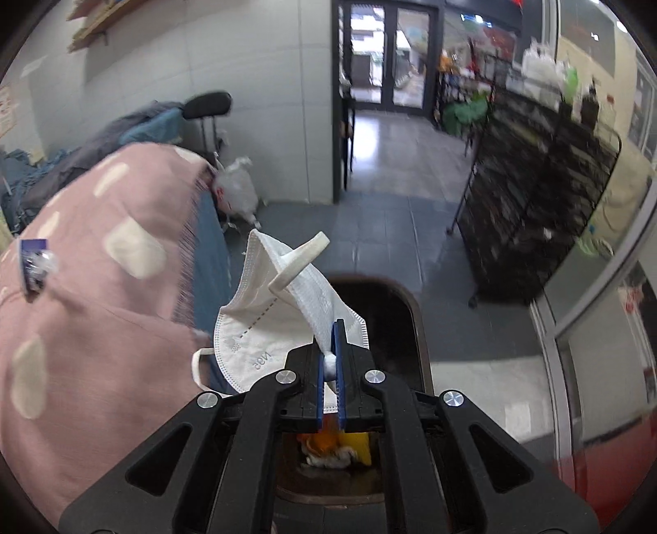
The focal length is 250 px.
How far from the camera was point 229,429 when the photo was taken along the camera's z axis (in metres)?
0.06

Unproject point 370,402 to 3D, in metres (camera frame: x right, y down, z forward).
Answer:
(0.013, 0.043, 0.072)

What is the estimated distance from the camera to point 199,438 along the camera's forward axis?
48 millimetres

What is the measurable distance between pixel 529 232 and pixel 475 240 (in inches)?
13.86

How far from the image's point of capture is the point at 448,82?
280.8cm

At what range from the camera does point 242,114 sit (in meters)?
1.07

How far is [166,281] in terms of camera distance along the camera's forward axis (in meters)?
0.20

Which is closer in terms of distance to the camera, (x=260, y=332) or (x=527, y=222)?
(x=260, y=332)

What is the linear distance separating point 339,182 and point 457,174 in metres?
1.41

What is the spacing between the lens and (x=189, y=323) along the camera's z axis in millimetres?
219

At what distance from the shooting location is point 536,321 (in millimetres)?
835

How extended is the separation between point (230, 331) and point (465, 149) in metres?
3.31

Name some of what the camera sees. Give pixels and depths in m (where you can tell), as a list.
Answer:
- mask (263, 312)
- bin (393, 328): 0.375 m

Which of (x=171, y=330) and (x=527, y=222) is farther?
(x=527, y=222)

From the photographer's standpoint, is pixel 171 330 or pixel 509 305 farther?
pixel 509 305

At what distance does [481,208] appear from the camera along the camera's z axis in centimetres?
93.5

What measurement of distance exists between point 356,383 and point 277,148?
134.0 centimetres

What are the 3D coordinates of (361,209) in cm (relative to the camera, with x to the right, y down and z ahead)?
(17.7, -32.0, 139.8)
